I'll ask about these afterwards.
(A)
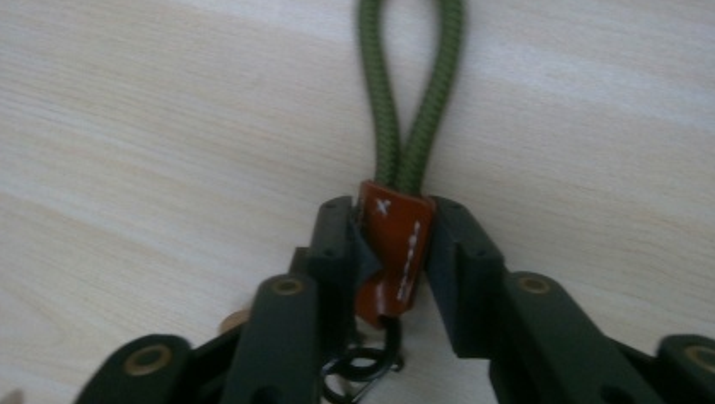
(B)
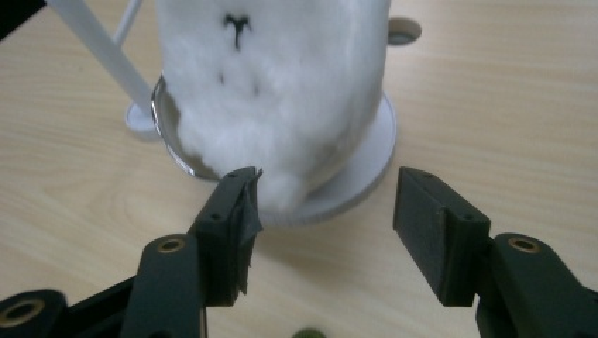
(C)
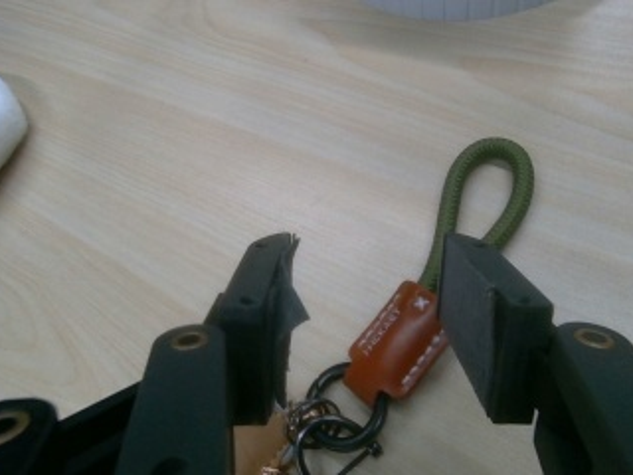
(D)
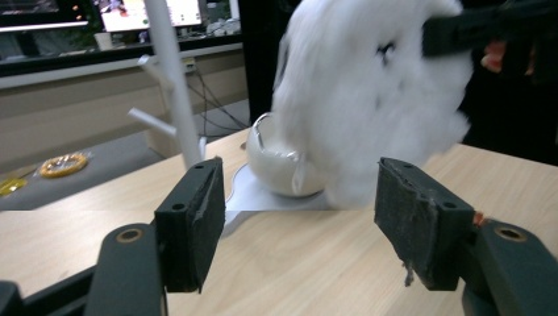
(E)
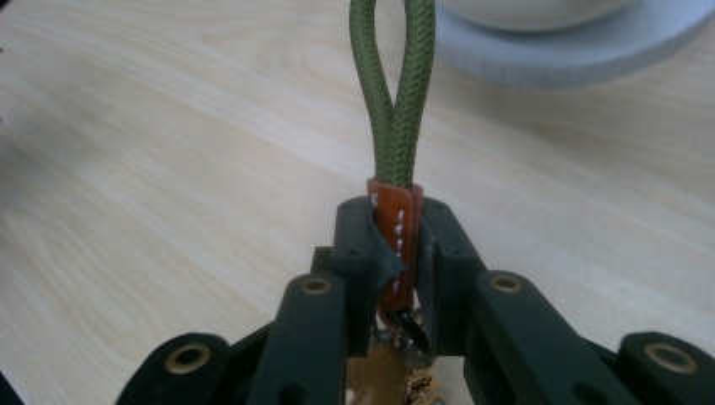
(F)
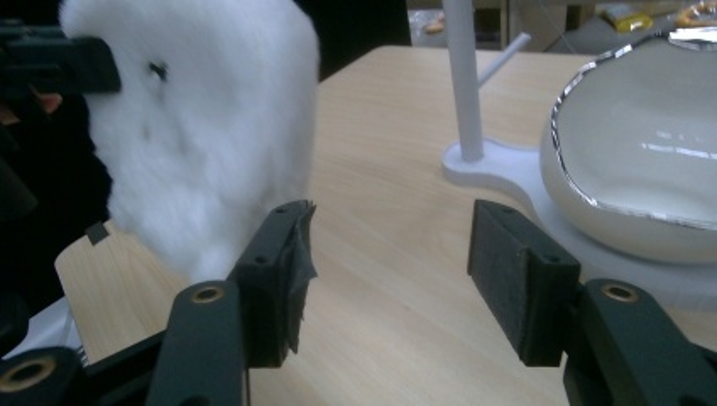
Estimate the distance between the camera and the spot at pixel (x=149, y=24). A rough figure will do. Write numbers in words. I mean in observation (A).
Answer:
Twelve centimetres.
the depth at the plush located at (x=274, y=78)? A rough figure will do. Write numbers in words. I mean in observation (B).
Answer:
Fourteen centimetres.
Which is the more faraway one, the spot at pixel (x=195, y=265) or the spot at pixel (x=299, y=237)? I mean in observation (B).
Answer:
The spot at pixel (x=299, y=237).
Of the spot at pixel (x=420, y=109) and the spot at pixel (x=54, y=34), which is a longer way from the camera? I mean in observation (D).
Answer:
The spot at pixel (x=54, y=34).
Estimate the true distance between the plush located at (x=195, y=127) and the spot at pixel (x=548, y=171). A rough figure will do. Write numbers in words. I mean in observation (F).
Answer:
Twenty centimetres.
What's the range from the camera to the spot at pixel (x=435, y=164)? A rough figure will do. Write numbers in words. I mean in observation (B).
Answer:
Twenty-four centimetres.
